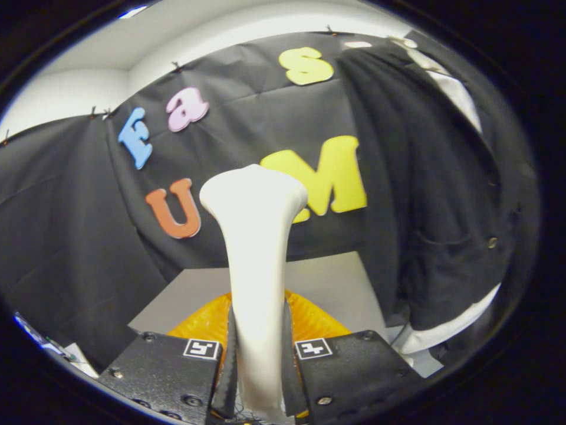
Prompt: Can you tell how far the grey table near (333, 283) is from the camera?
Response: Close to 14.5 in.

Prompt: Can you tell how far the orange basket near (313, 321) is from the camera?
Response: Close to 3.6 in.

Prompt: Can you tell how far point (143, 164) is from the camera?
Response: Close to 26.4 in.

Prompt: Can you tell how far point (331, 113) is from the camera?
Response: Close to 23.3 in.

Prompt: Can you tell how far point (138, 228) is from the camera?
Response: Close to 29.8 in.

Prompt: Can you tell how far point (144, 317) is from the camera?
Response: Close to 11.6 in.

